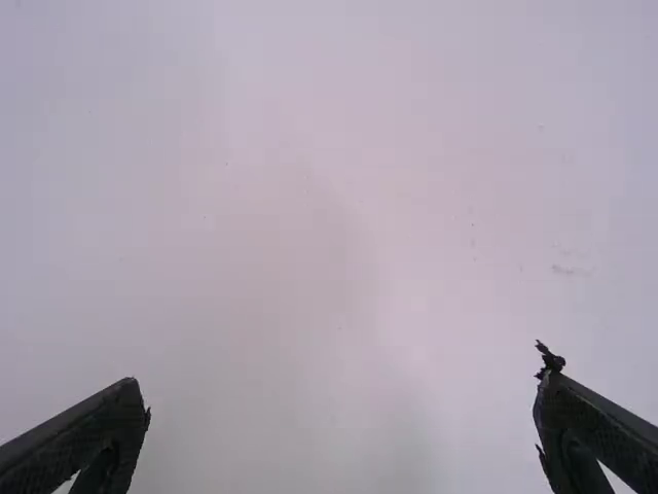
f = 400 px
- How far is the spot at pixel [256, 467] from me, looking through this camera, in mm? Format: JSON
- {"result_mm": 141}
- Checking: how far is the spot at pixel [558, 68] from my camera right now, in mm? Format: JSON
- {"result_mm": 232}
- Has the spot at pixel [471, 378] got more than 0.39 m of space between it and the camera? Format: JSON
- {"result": false}
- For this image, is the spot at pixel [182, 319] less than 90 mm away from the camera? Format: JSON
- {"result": false}
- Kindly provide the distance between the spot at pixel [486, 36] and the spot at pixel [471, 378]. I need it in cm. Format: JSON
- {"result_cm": 19.8}
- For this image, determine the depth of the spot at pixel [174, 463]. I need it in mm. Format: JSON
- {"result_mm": 139}
